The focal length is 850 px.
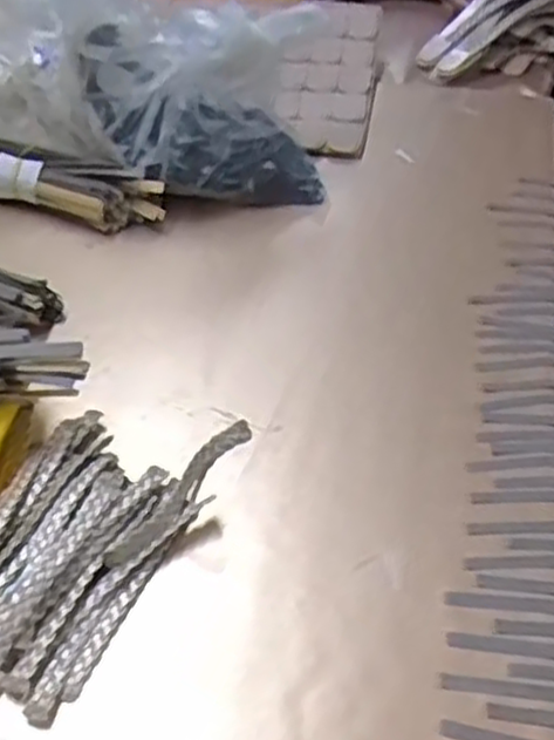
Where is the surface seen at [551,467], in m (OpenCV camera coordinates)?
(0.177, 0.063, 0.541)

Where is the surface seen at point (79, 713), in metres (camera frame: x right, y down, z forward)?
(-0.100, 0.174, 0.425)

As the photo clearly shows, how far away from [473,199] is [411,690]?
471mm

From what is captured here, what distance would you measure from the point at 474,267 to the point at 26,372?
0.366 meters

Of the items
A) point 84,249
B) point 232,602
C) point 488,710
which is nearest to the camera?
point 488,710

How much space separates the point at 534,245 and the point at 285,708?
451mm

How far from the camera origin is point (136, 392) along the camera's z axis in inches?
22.72

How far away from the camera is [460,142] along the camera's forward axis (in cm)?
83.3

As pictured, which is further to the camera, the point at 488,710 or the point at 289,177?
the point at 289,177

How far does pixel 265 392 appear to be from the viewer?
581mm

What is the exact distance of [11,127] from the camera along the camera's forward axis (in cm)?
77.9

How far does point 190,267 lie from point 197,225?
63 millimetres

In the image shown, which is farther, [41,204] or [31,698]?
[41,204]

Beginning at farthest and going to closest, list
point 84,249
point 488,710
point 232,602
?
point 84,249, point 232,602, point 488,710

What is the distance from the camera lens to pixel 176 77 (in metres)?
0.710

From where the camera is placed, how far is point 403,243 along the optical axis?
2.345 feet

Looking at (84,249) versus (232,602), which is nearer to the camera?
(232,602)

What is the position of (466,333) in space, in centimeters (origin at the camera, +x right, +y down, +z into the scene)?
(14.2, -2.7, 63.4)

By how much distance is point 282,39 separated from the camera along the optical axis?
2.326 feet

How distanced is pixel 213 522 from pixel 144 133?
35.5cm

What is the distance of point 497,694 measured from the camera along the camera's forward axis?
42.8 cm

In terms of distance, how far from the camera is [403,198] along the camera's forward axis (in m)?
0.755

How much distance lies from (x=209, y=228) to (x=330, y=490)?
0.291 meters
